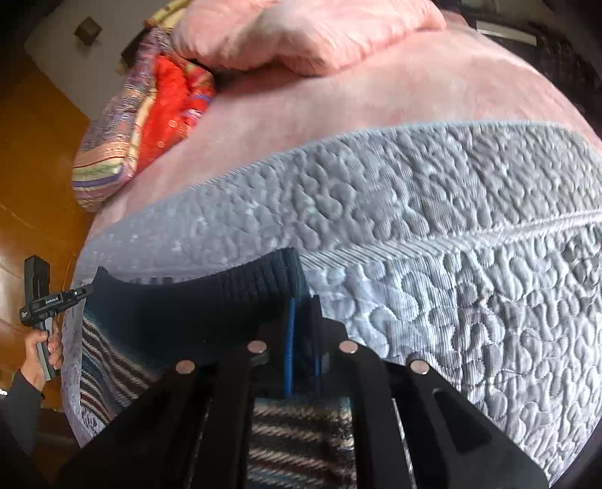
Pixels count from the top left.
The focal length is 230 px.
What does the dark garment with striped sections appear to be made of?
Knitted fabric
what depth is the sweater located at <196, 301> at
Report lengths in centimetres. Round it. Number only.
21
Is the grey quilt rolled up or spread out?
Spread out
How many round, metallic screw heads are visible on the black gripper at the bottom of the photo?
There are four round screw heads visible.
